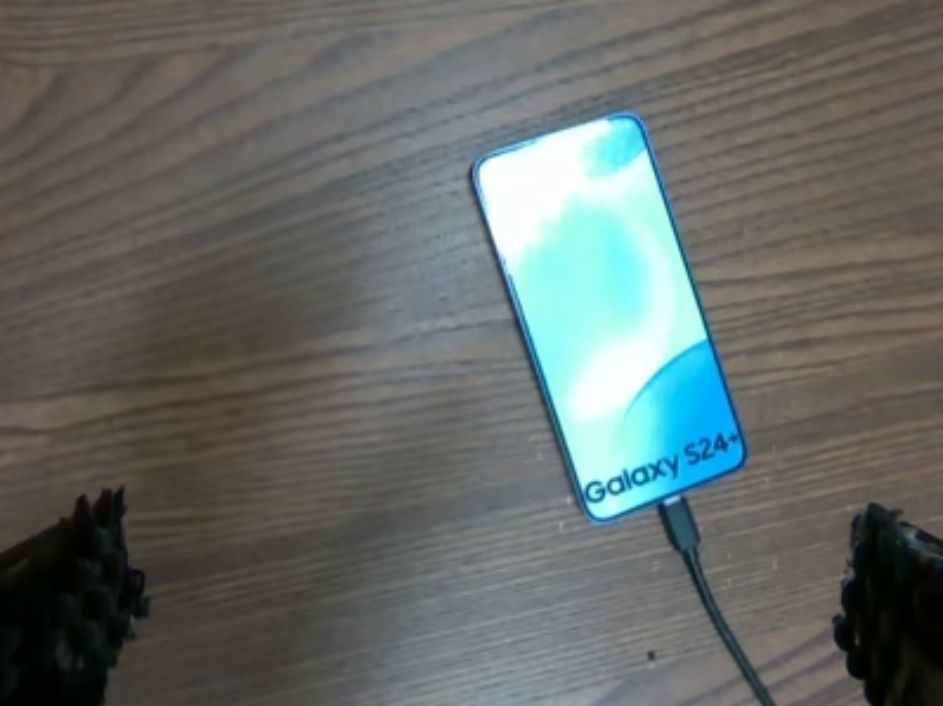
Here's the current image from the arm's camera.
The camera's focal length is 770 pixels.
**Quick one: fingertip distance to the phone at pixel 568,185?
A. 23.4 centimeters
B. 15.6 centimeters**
A

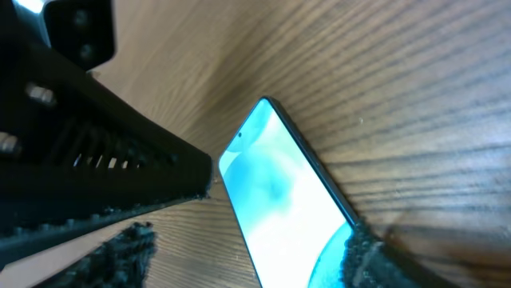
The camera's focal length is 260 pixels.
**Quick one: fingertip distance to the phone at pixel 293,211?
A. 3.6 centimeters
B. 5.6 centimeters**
B

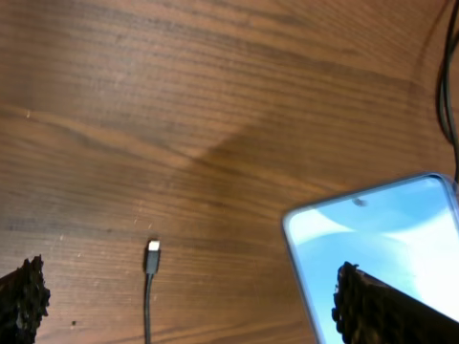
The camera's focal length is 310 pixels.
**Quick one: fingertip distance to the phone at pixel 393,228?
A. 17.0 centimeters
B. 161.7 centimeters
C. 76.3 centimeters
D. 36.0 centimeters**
D

